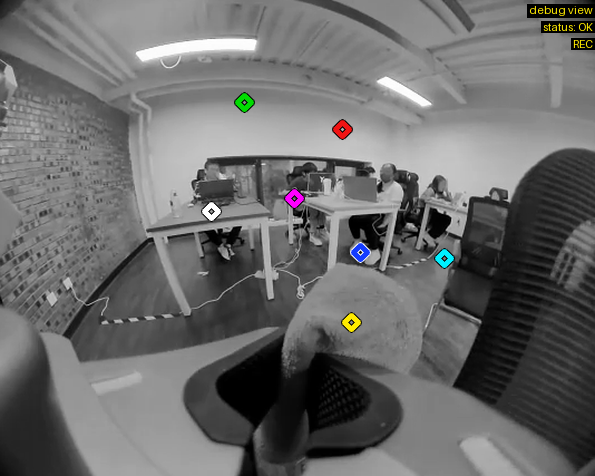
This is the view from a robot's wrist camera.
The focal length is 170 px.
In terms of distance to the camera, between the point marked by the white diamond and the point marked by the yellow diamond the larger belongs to the point marked by the white diamond.
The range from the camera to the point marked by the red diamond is 3.13 m.
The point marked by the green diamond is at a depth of 2.39 m.
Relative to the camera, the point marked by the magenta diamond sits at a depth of 2.00 m.
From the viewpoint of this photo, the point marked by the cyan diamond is 2.02 m away.
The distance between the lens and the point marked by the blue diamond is 2.15 m.
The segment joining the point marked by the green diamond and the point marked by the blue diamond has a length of 3.07 m.
